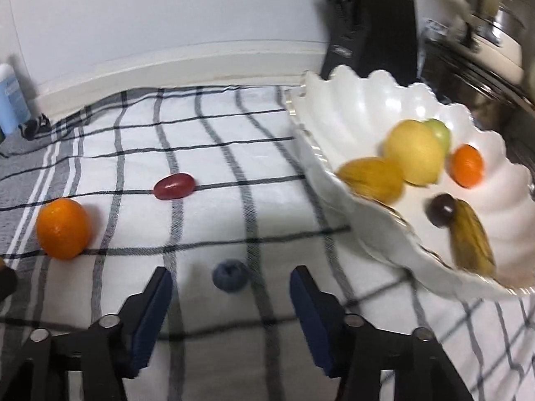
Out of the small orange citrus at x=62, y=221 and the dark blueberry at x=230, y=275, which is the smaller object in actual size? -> The dark blueberry
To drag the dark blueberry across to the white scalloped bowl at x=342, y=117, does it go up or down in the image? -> Up
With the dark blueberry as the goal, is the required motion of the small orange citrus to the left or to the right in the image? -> Right
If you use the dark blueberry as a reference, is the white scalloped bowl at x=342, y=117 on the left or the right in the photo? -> Right
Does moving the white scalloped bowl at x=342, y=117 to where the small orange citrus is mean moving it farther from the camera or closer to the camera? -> Closer
